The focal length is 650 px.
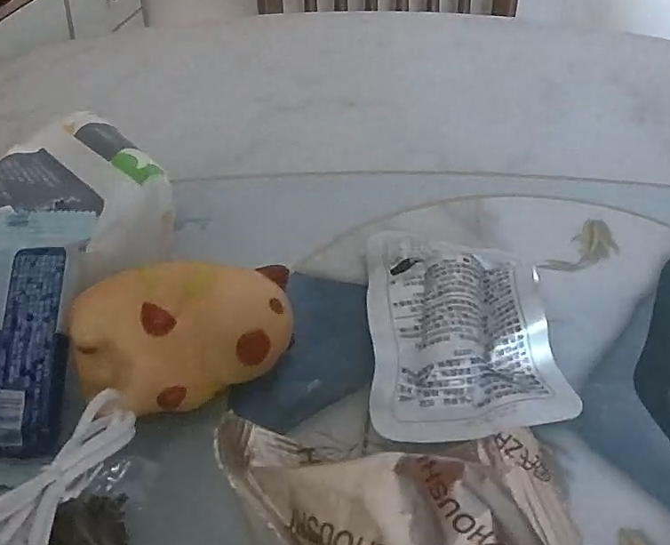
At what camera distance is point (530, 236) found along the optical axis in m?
0.283

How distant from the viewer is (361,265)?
272mm

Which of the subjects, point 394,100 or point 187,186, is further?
point 394,100

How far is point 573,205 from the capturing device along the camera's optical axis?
301 millimetres

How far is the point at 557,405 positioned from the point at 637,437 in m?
0.029

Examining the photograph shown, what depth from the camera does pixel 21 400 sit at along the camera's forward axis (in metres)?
0.202

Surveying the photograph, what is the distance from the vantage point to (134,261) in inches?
9.84

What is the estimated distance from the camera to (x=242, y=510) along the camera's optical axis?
18.4 cm

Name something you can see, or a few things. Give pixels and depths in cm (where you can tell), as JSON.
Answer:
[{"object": "crumpled silver snack bag", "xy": [426, 537], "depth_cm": 11.5}, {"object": "table", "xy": [426, 93], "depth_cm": 41.0}, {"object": "silver-white sachet", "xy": [462, 341], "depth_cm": 21.1}, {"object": "yellow spotted pig toy", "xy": [178, 341], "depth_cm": 19.2}, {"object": "coiled white cable", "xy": [35, 520]}]

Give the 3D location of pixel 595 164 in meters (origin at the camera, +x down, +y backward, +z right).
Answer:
(-0.062, -0.335, 0.136)

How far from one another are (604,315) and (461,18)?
0.388m

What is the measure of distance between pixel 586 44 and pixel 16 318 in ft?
1.531

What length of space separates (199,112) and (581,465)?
1.049 feet

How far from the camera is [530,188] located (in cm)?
31.5

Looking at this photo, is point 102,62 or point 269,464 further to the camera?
point 102,62

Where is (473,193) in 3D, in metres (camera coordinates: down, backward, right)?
(-0.039, -0.312, 0.064)

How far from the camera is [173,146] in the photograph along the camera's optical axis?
1.230 feet

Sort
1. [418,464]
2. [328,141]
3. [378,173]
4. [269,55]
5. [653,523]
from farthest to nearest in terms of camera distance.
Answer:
[269,55]
[328,141]
[378,173]
[653,523]
[418,464]
